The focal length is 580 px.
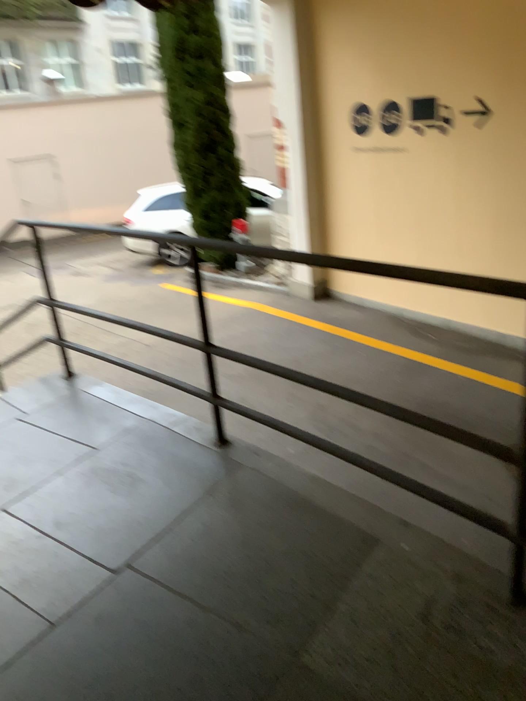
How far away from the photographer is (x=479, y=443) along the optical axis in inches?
59.0

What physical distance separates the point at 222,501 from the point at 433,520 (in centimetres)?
146

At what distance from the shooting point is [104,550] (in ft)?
6.66

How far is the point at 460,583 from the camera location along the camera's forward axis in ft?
5.72

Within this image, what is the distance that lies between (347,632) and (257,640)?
10.0 inches

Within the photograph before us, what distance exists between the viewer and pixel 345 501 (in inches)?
86.6

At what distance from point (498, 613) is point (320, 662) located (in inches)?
20.6

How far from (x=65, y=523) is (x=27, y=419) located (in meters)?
0.98

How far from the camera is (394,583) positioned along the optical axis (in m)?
1.76

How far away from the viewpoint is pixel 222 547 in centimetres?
199

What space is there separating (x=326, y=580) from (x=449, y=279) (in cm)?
100

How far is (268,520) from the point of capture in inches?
82.8

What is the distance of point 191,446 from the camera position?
2602 mm

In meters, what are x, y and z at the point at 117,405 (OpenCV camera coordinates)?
(-0.76, 0.33, 3.06)

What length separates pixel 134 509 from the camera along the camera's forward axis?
223cm

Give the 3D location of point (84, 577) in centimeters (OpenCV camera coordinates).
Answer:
(-58, 78, 192)

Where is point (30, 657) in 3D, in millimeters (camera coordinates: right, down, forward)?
(-658, 893, 1646)
